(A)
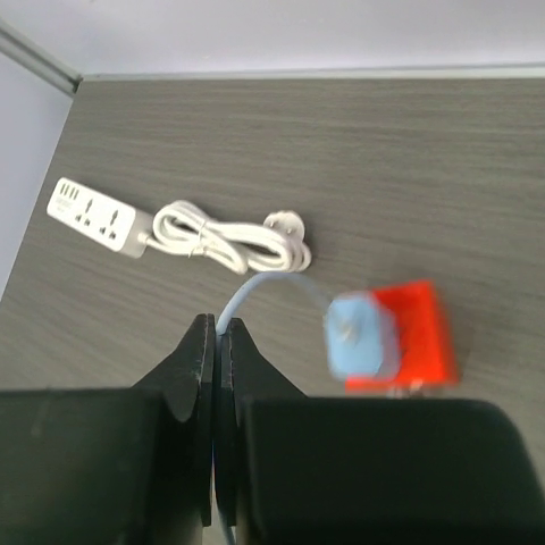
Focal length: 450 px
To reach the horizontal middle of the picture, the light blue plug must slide left.
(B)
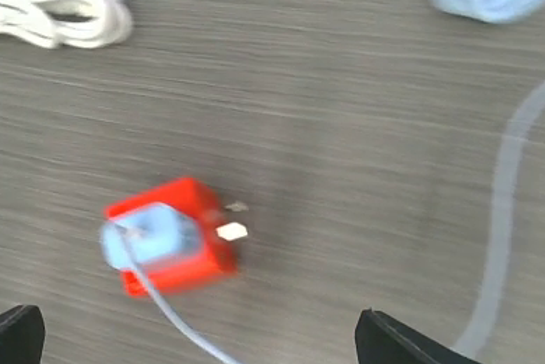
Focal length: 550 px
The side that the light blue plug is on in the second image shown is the left.
